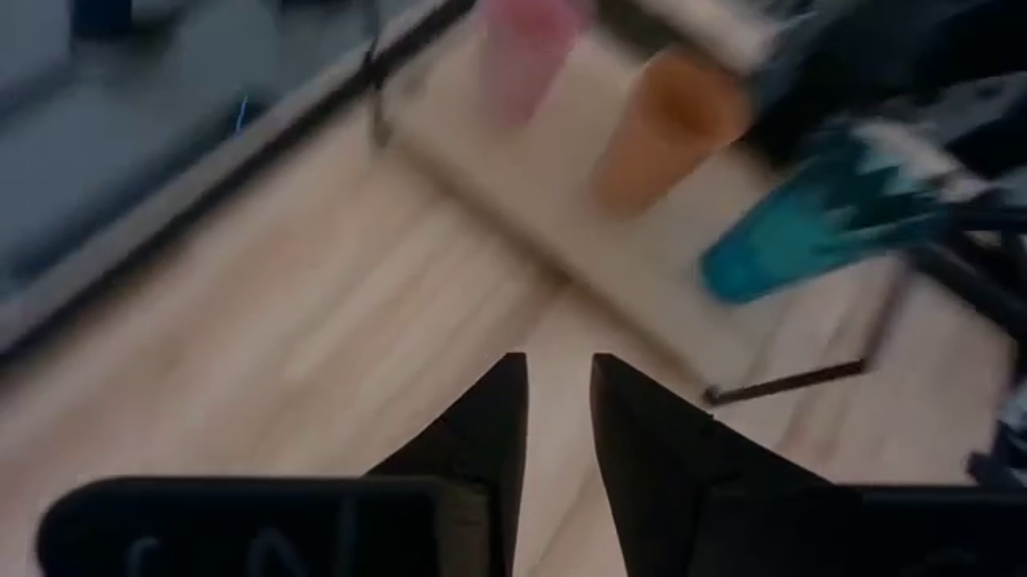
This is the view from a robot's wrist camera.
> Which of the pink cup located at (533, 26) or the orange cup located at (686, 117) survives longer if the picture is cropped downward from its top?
the orange cup
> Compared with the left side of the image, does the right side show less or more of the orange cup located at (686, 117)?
more
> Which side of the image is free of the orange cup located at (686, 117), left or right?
left
